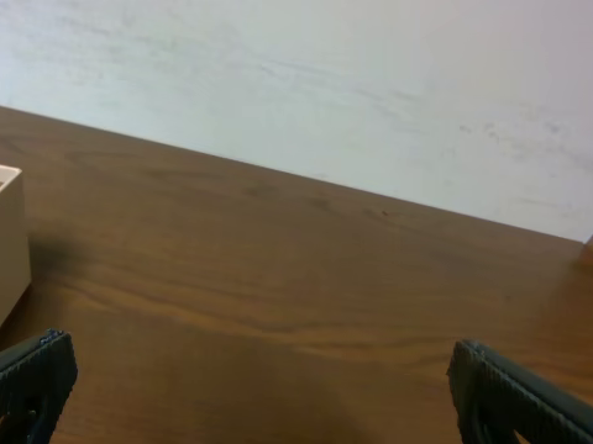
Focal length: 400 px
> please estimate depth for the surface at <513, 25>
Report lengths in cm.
51.9 cm
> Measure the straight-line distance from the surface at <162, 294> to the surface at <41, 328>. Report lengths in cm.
9.5 cm
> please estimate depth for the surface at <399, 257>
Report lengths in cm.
49.9 cm
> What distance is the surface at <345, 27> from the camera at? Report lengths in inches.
20.1 in
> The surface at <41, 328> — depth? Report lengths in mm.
270 mm
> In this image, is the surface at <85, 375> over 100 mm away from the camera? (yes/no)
yes
